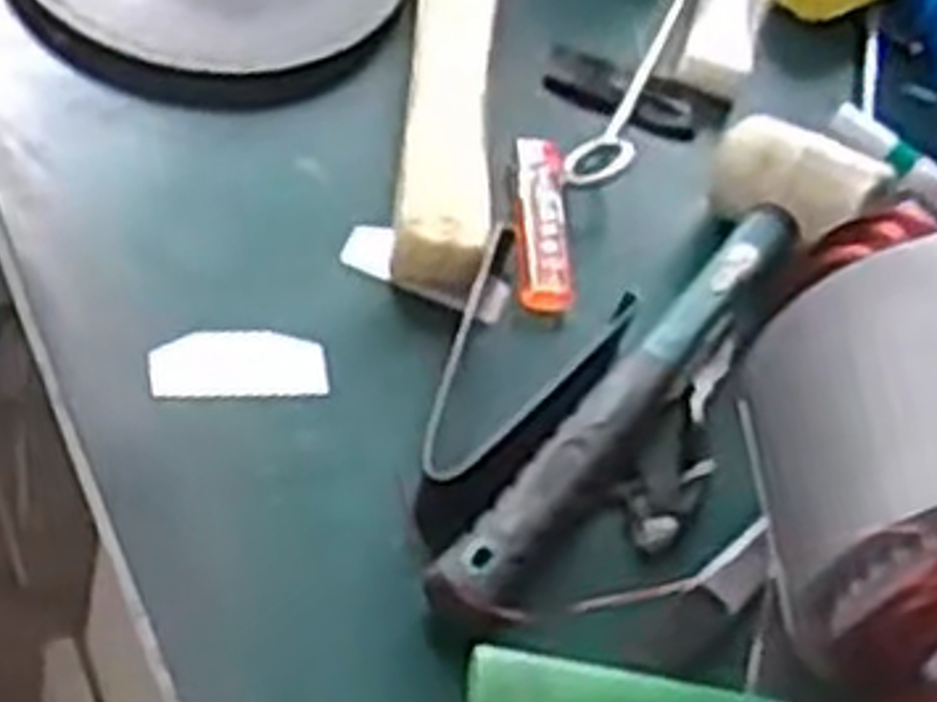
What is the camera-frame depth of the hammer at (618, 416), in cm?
69.8
